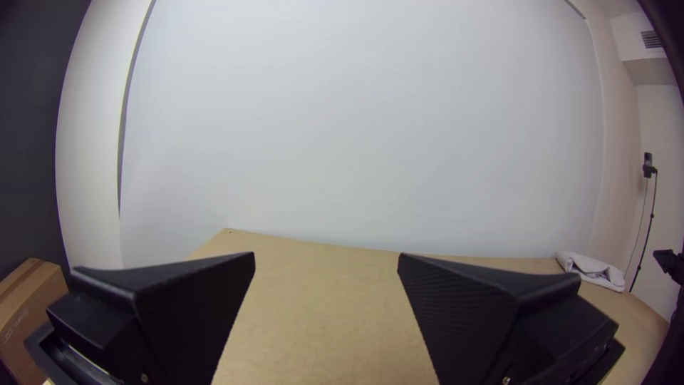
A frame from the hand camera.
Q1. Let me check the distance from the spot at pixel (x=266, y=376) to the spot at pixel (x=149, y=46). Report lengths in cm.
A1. 83.9 cm

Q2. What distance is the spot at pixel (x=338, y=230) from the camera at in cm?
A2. 57.9 cm

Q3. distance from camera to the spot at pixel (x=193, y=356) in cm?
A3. 5.3 cm

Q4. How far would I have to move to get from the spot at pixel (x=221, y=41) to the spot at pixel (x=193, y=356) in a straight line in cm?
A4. 66.6 cm

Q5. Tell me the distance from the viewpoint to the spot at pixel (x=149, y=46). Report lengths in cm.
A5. 49.1 cm

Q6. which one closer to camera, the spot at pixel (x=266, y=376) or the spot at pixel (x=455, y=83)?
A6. the spot at pixel (x=266, y=376)

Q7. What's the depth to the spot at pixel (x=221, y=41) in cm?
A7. 49.7 cm

